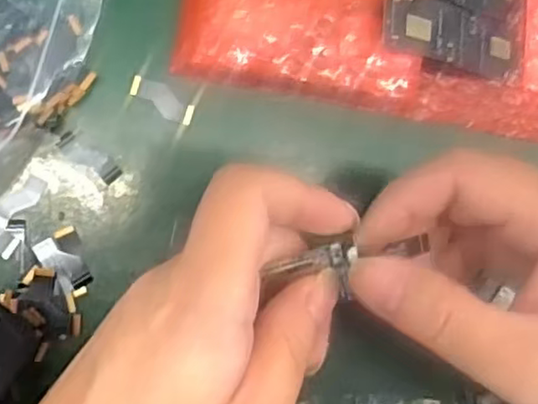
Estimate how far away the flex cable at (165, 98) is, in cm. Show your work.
Opposite edges: (132, 80), (191, 119)
True span ≈ 2.8 cm
Span in the image = sqrt((191 - 132)^2 + (119 - 80)^2) = 71 px
Focal length ≈ 640 px
Distance = focal length * true span / span in the image = 640 * 2.8 / 71 = 25.2 cm
